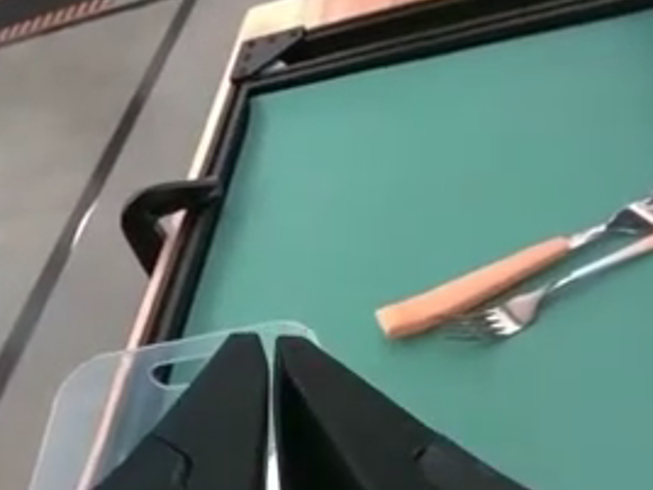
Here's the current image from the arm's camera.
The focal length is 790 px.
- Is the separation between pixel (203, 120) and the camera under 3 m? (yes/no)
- yes
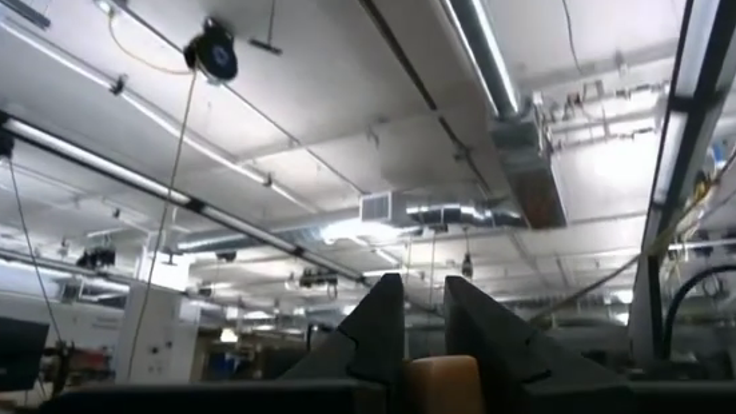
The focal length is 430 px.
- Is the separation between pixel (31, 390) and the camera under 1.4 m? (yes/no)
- no
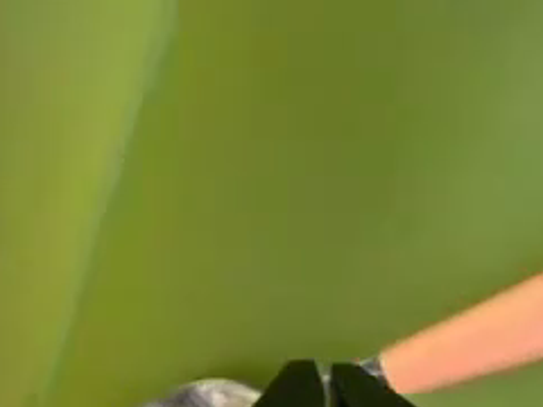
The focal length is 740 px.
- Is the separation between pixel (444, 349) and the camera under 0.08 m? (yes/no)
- no
